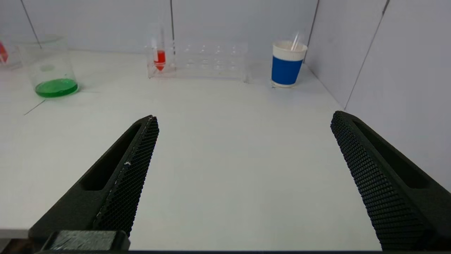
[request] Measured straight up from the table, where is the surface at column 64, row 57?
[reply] 7.1 cm
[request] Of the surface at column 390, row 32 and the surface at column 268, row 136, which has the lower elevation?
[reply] the surface at column 268, row 136
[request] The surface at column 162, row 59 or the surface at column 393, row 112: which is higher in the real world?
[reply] the surface at column 393, row 112
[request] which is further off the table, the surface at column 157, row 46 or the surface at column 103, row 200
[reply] the surface at column 103, row 200
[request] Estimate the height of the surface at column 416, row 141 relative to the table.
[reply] 5.4 cm
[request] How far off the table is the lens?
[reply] 22.3 cm
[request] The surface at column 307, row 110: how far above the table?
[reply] 0.0 cm
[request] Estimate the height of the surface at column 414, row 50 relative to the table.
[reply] 14.9 cm
